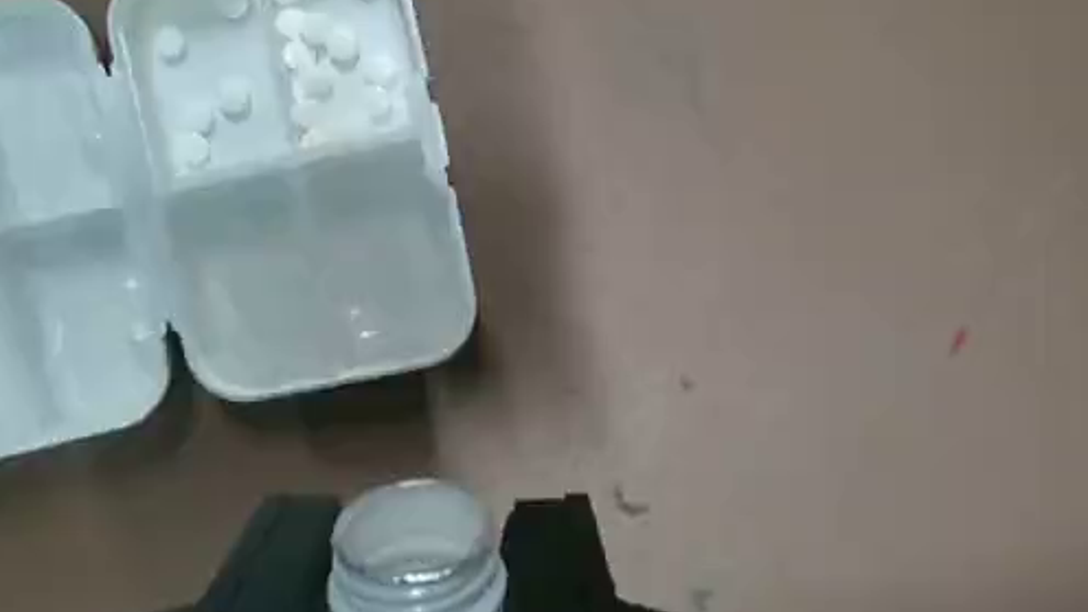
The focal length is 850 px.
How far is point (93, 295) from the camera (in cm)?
21.3
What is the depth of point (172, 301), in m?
0.21
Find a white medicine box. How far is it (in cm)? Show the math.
Position in the image: (14, 211)
Edges: (62, 4), (145, 415)
Size in the image = √((145 − 62)² + (415 − 4)²) = 419 px
Actual size ≈ 10.3 cm
Depth = focal length × actual size ÷ size in the image = 850 × 10.3 ÷ 419 = 20.9 cm
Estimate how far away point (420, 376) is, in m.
0.23
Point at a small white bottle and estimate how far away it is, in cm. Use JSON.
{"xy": [417, 580], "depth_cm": 11.6}
